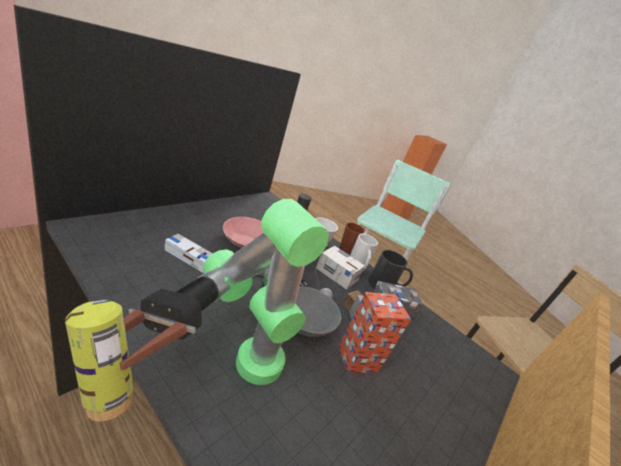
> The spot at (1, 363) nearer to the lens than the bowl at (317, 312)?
Nope.
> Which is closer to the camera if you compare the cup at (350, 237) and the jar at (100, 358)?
The jar.
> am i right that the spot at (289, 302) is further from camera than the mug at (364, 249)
Nope.
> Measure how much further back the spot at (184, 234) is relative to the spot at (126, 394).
Approx. 55.8 centimeters.
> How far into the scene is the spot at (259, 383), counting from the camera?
Approx. 65.9 centimeters.
